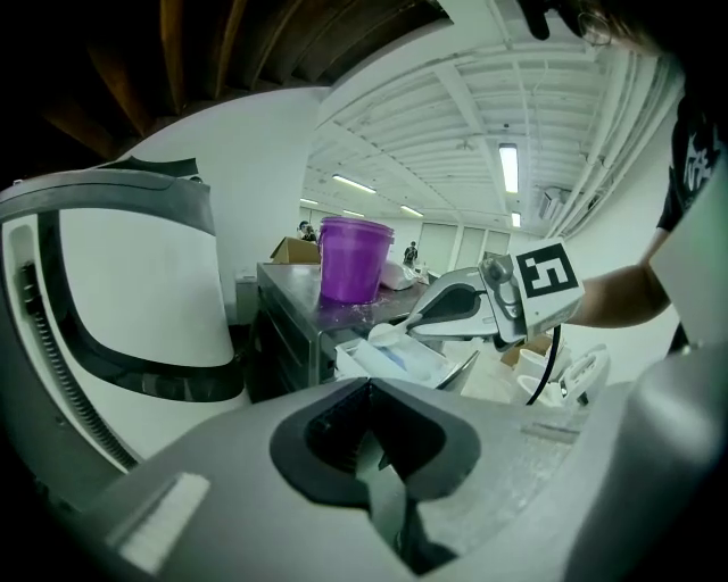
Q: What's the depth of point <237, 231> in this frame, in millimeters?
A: 1182 mm
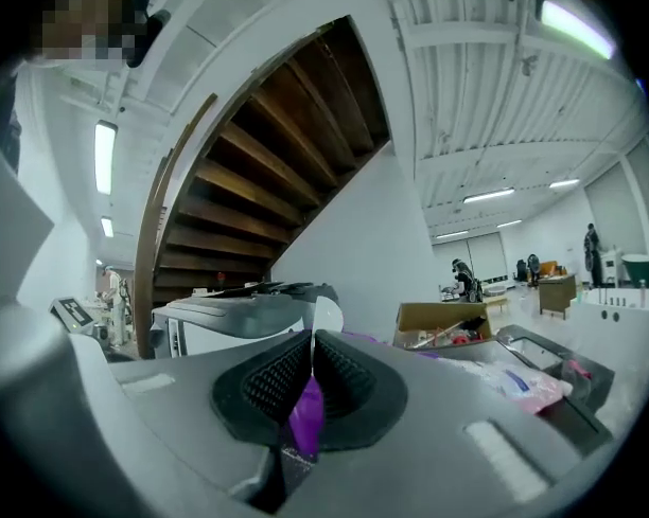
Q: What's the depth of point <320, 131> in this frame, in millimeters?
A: 1030 mm
